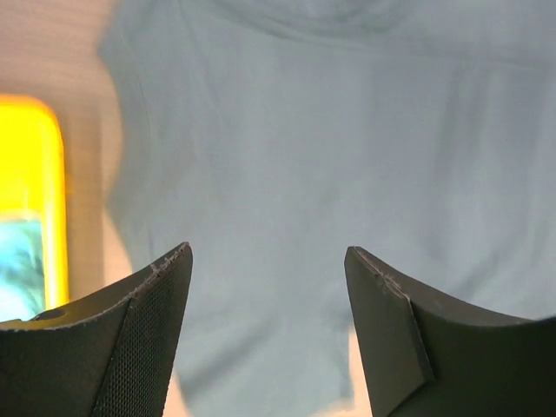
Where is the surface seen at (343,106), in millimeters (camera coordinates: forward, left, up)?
(394, -75, 121)

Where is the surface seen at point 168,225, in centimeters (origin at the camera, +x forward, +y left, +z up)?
(36.1, 11.6, -1.6)

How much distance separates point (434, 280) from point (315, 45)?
13.12 inches

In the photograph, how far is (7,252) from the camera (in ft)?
1.001

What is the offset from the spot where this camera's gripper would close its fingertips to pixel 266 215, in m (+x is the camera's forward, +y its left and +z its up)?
(0.237, 0.011, 0.012)

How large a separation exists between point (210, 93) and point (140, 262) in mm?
193

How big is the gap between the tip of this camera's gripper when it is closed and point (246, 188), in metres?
0.234

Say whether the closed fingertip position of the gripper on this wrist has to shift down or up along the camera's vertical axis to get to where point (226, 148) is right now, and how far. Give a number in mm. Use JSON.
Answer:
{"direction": "up", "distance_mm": 84}

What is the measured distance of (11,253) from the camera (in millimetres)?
307

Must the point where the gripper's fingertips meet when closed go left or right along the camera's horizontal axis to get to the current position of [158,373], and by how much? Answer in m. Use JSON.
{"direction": "left", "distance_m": 0.034}

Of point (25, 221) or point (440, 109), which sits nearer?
point (25, 221)

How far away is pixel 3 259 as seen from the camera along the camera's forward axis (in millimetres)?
301

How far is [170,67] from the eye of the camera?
0.343m

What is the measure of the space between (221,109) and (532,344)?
352 millimetres

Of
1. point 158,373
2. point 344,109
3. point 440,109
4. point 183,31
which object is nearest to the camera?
point 158,373

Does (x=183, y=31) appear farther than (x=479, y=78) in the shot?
No

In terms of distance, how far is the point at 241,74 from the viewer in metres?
0.362

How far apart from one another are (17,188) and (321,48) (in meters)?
0.342

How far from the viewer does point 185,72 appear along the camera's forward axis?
0.348m

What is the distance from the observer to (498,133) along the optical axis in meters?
0.454

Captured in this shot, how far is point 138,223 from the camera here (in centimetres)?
35.3

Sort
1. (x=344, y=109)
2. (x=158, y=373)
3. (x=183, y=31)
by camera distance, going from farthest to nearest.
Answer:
(x=344, y=109) > (x=183, y=31) > (x=158, y=373)

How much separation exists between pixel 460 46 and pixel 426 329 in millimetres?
464

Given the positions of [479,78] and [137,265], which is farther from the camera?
[479,78]

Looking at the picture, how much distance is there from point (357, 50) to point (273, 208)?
8.13 inches

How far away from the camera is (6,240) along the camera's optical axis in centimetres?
30.7

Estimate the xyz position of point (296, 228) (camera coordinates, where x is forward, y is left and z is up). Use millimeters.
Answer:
(397, -21, -20)
